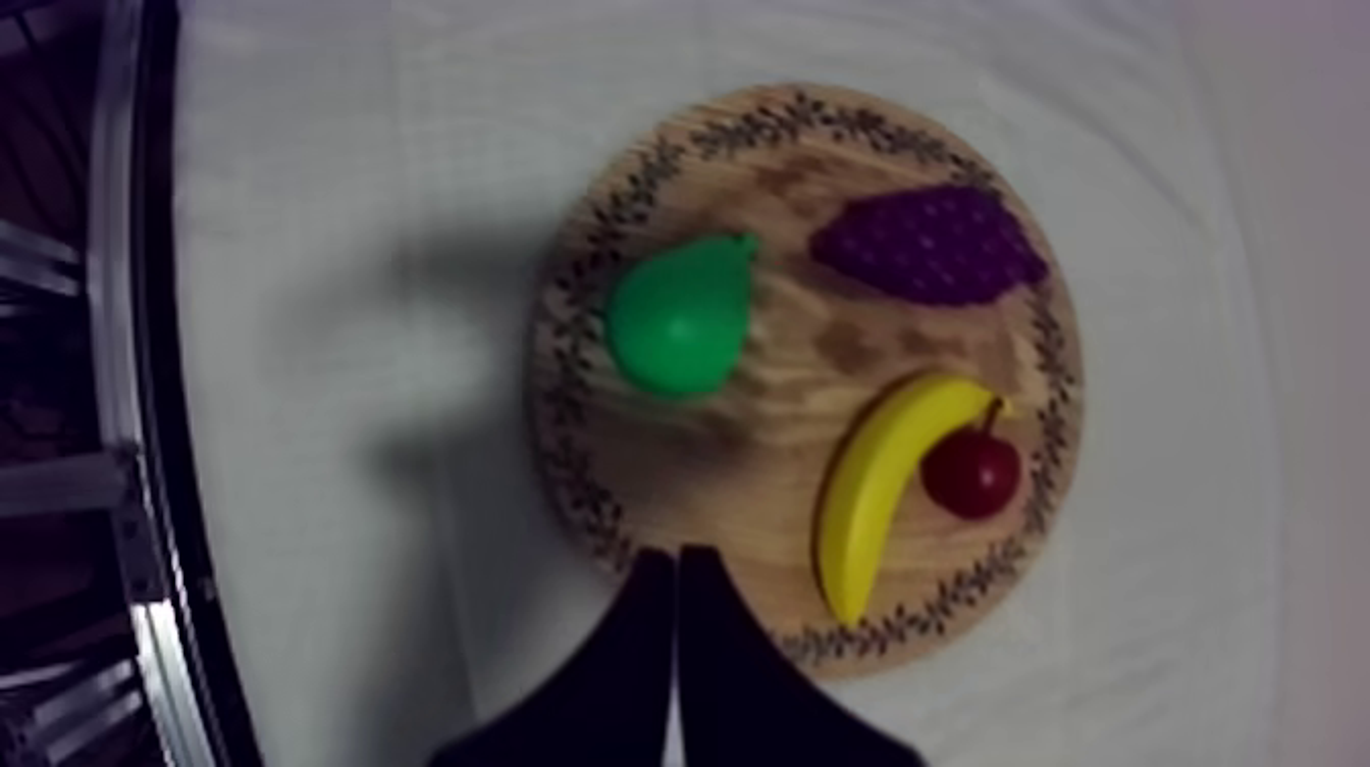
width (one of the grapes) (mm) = 59
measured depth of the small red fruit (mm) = 374
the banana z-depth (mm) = 365
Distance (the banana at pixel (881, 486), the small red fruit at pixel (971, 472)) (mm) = 49
